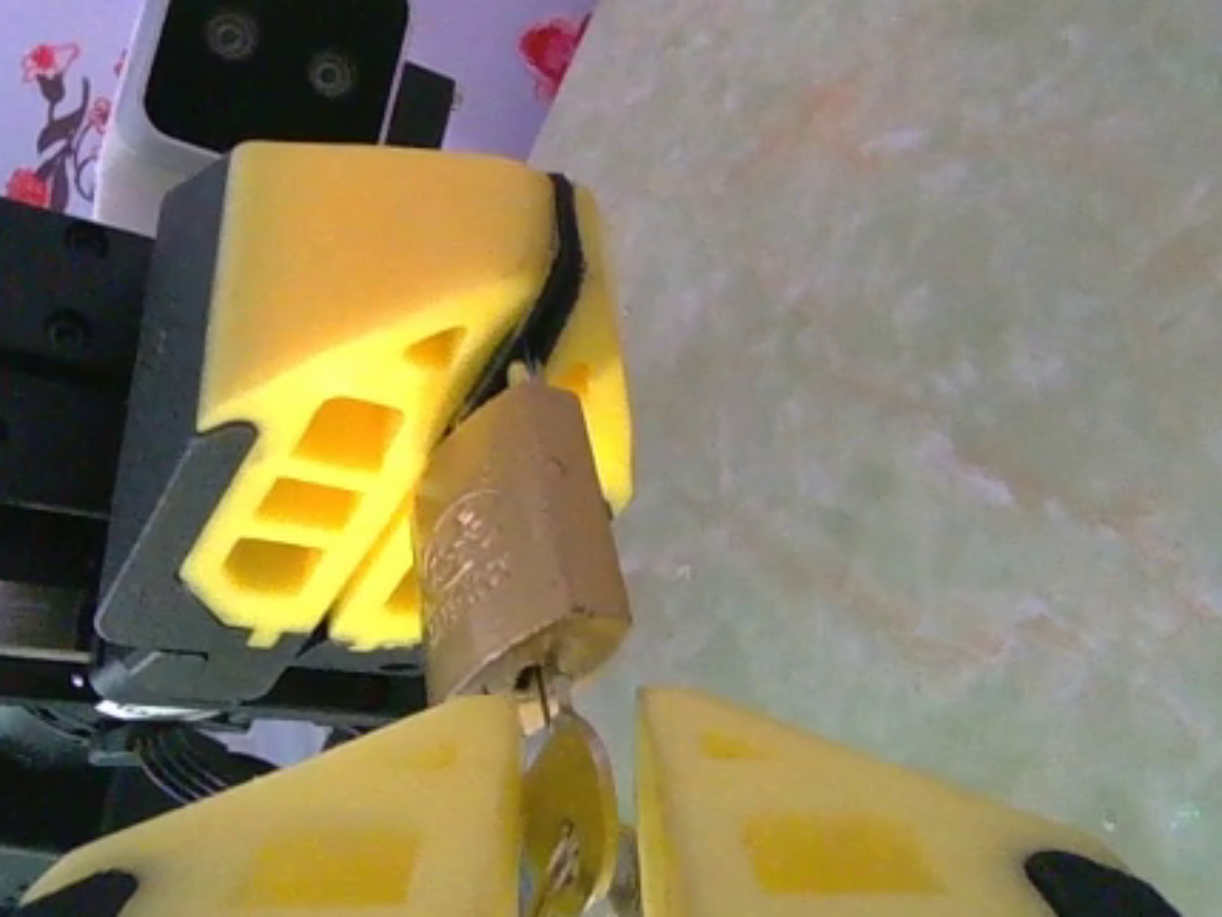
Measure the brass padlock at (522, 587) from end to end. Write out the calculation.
True size ≈ 2.9 cm
Edges: (505, 390), (533, 705)
Size in the image = sqrt((533 - 505)^2 + (705 - 390)^2) = 316 px
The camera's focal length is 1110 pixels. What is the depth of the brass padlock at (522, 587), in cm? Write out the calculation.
Depth = focal length * true size / size in the image = 1110 * 2.9 / 316 = 10.2 cm
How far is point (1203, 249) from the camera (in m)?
0.242
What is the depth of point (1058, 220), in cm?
28.0
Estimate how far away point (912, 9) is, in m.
0.364
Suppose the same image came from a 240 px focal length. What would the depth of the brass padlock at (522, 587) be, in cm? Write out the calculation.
Depth = focal length * true size / size in the image = 240 * 2.9 / 316 = 2.2 cm
